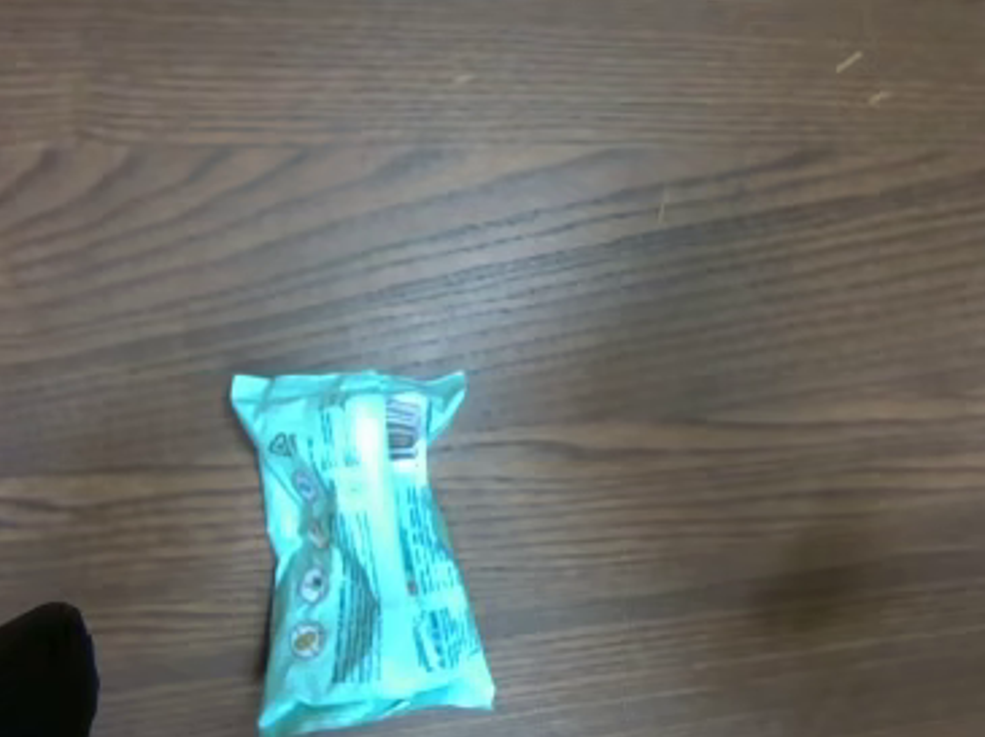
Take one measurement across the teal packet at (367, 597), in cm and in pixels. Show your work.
True span: about 12.4 cm
Opposite edges: (349, 373), (377, 720)
Span in the image = sqrt((377 - 349)^2 + (720 - 373)^2) = 348 px
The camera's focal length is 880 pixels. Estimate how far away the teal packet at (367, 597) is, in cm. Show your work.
Depth = focal length * true span / span in the image = 880 * 12.4 / 348 = 31.4 cm
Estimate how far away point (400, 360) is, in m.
0.35
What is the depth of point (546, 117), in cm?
38.2
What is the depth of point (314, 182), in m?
0.35
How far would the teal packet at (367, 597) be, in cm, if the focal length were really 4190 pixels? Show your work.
Depth = focal length * true span / span in the image = 4190 * 12.4 / 348 = 149.3 cm
